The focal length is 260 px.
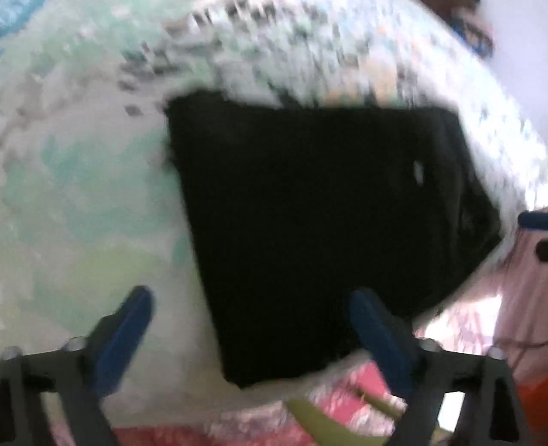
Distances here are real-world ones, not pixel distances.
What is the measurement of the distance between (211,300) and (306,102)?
0.827 feet

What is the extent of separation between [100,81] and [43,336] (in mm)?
321

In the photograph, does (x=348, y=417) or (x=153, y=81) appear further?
(x=348, y=417)

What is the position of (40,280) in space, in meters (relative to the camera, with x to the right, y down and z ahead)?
(-0.202, 0.053, 0.160)

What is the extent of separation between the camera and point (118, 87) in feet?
0.874

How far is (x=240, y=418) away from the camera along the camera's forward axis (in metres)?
0.506

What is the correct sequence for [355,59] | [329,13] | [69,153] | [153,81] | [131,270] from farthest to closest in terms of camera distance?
[329,13]
[355,59]
[153,81]
[69,153]
[131,270]

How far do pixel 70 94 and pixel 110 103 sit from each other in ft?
0.271

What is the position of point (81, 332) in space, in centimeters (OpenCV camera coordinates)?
(-14.8, 8.8, 15.3)

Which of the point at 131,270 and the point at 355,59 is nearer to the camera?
the point at 131,270

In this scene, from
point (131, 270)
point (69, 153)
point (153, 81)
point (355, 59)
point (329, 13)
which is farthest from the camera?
point (329, 13)

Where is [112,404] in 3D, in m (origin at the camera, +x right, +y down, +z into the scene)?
(-0.120, 0.143, 0.140)

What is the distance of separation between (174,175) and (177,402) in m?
0.194

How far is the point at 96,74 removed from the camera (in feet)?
0.891

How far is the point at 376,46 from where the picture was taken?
41.7cm

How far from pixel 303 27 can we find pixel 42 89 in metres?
0.462

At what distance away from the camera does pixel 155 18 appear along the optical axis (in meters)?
0.342

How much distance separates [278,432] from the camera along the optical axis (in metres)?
0.510

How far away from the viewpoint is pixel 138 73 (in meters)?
0.283

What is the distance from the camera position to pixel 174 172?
22.6cm

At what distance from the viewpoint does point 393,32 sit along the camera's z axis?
0.476m

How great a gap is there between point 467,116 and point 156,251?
22.31 inches

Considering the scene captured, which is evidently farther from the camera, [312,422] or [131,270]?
[312,422]
